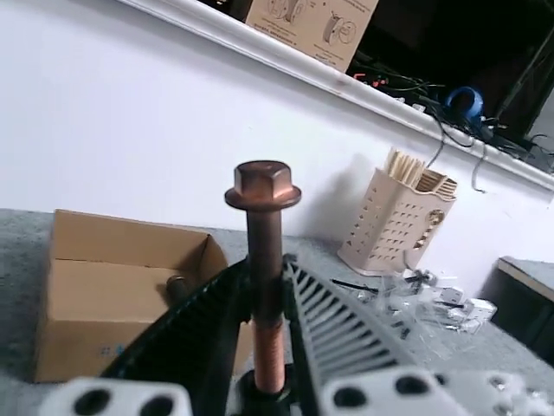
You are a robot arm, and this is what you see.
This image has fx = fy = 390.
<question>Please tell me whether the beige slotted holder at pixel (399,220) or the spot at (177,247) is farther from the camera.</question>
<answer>the beige slotted holder at pixel (399,220)</answer>
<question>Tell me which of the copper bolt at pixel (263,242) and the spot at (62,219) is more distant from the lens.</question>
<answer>the spot at (62,219)</answer>
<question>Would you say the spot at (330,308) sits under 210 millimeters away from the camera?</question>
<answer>yes</answer>
